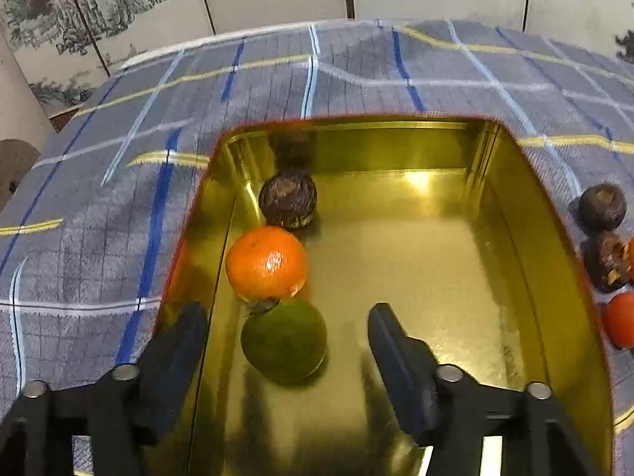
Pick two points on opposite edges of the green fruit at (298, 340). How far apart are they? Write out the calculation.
Physical size: about 3.5 cm
Edge pixels: (248, 362), (326, 328)
Apparent size = sqrt((326 - 248)^2 + (362 - 328)^2) = 85 px
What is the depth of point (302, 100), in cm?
26.4
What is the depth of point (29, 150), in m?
1.131
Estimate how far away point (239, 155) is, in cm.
19.6
